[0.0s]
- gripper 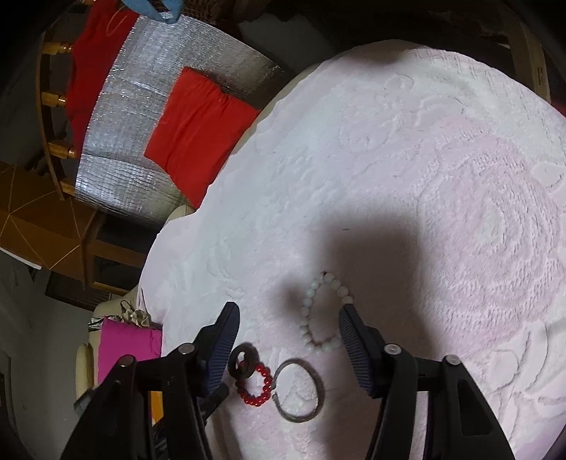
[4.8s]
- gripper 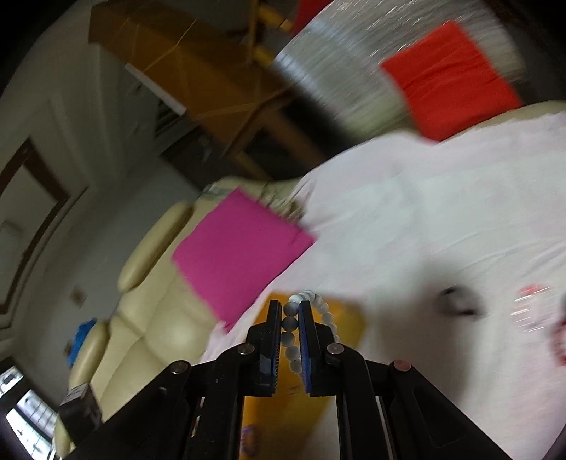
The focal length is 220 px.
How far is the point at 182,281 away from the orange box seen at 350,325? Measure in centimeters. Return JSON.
{"estimate_cm": 67.0}
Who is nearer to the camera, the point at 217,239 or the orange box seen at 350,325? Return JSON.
{"estimate": "orange box seen at 350,325"}
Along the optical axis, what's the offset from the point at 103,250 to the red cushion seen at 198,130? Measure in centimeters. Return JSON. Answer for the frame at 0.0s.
{"estimate_cm": -19.9}
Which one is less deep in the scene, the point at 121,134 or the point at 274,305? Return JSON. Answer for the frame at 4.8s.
{"estimate": "point at 274,305"}
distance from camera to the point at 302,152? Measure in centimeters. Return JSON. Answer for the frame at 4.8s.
{"estimate_cm": 91.4}
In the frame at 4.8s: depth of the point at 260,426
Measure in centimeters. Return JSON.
{"estimate_cm": 26.5}
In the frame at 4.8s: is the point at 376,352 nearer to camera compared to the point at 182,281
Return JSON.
{"estimate": true}
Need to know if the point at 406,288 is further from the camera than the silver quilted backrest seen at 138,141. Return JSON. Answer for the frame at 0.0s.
{"estimate": false}
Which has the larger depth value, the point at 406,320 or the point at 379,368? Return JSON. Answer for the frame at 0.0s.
{"estimate": "point at 406,320"}
